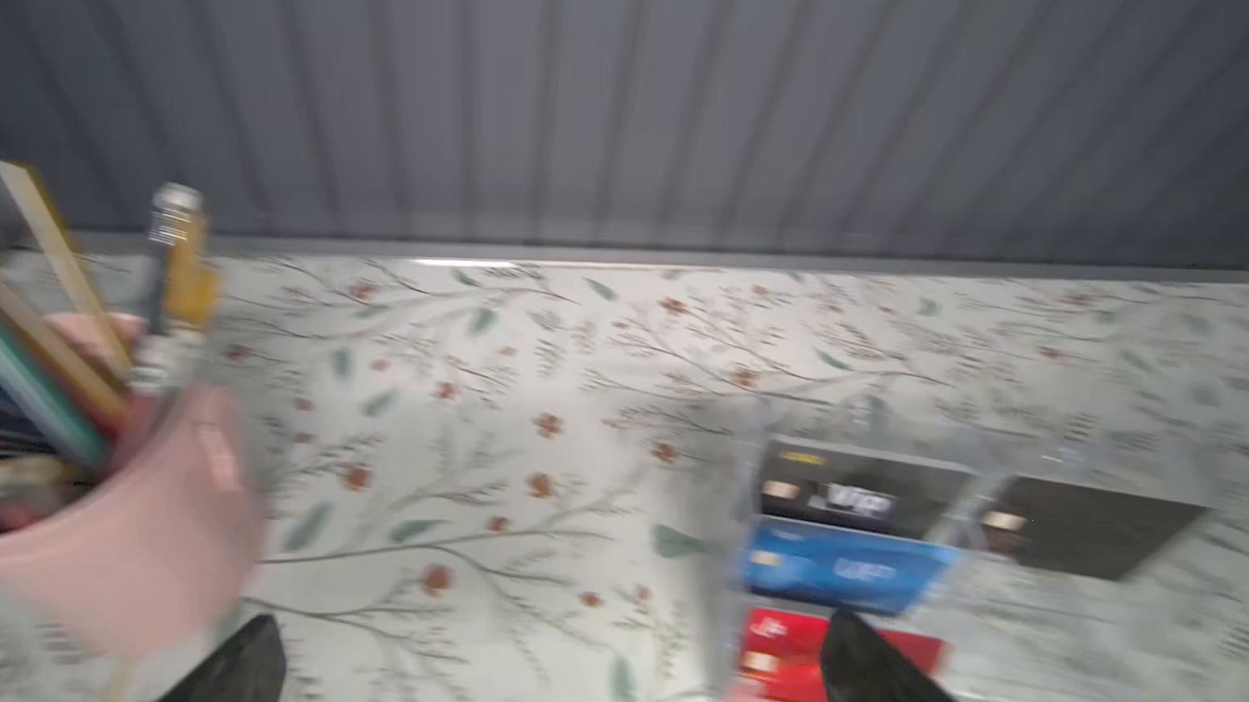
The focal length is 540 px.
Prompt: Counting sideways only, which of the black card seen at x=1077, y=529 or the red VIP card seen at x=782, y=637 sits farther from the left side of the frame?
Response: the black card

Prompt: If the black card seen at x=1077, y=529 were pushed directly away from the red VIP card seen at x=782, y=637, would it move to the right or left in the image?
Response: right

